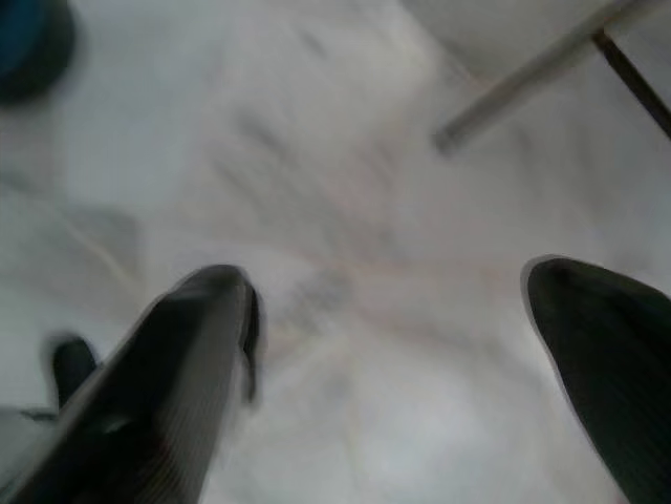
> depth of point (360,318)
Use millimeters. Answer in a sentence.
I'd say 670 millimeters.
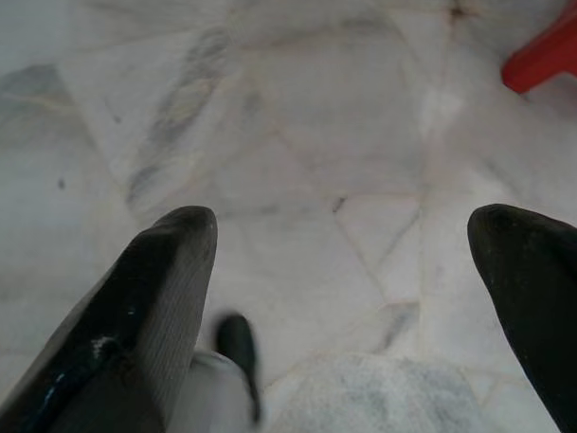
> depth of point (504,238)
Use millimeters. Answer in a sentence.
I'd say 83 millimeters.
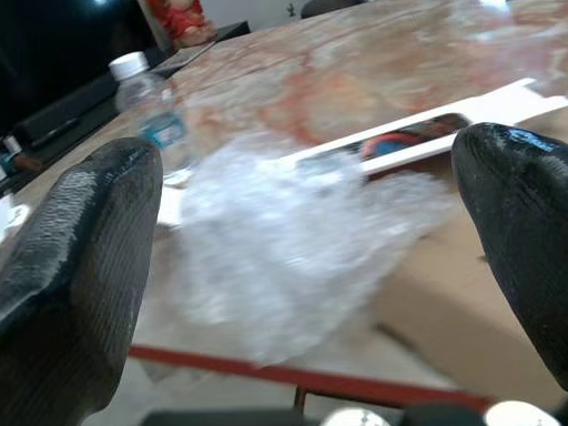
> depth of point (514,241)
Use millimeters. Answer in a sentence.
I'd say 78 millimeters.
